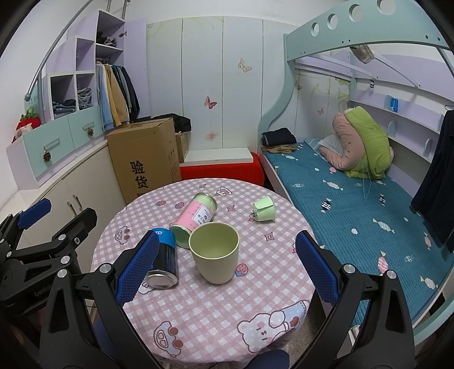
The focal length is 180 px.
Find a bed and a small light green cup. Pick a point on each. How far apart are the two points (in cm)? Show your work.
Bed: pixel (355, 204), depth ~ 89.4 cm
Small light green cup: pixel (265, 209), depth ~ 41.6 cm
Gap across the image ~ 72.9 cm
Depth gap = 89.4 - 41.6 = 47.8 cm
Total distance = sqrt(gap across the image**2 + depth gap**2) = sqrt(72.9**2 + 47.8**2) = 87.2 cm
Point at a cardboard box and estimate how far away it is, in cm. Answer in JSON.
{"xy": [145, 161], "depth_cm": 112.0}
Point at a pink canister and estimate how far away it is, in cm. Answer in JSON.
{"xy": [196, 218], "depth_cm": 37.3}
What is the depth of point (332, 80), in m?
1.471
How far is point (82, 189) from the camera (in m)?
0.784
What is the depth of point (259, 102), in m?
1.640
